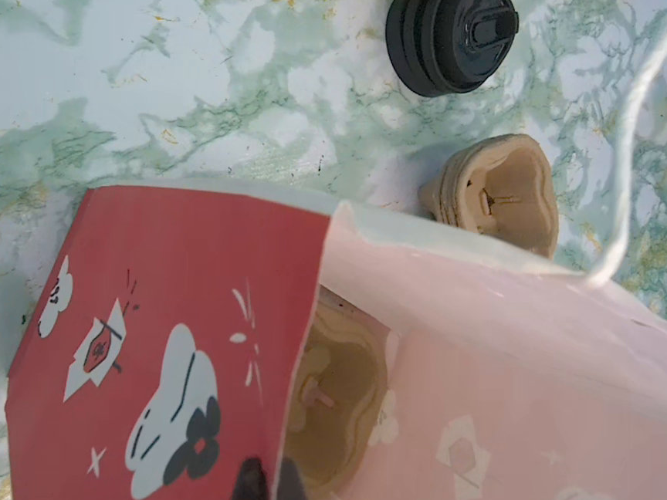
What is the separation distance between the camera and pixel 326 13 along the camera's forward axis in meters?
0.38

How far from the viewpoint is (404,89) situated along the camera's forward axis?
1.410 ft

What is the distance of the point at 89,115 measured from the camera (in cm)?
28.9

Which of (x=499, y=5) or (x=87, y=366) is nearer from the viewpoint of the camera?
(x=87, y=366)

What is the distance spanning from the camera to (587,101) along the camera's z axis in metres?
0.58

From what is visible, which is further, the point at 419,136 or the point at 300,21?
the point at 419,136

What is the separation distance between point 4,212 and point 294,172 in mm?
192

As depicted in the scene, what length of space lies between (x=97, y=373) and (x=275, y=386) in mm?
109

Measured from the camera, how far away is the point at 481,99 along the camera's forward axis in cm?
48.3

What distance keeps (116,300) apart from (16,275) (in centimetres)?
13.4

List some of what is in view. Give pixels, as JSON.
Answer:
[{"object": "bag", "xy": [534, 397]}]

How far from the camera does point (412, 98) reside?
0.44 meters

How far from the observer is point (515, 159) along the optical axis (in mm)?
431

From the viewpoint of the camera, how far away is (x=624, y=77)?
2.008ft

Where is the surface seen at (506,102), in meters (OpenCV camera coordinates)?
(0.158, -0.133, 0.502)

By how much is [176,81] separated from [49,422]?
0.21 metres

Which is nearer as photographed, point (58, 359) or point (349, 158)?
point (58, 359)

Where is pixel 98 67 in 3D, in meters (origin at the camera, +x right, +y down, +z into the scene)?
(-0.143, -0.105, 0.289)
